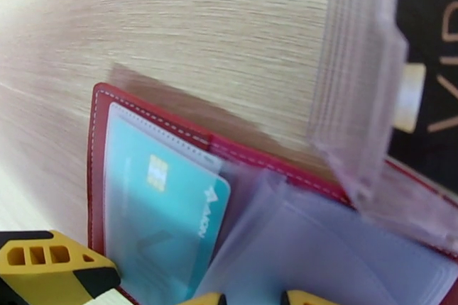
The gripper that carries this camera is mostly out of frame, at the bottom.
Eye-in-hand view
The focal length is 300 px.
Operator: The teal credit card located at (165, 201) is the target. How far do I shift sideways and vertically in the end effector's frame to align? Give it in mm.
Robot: Move 32 millimetres to the left and 24 millimetres up.
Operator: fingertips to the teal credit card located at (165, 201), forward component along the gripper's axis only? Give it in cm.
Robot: Around 2.5 centimetres to go.
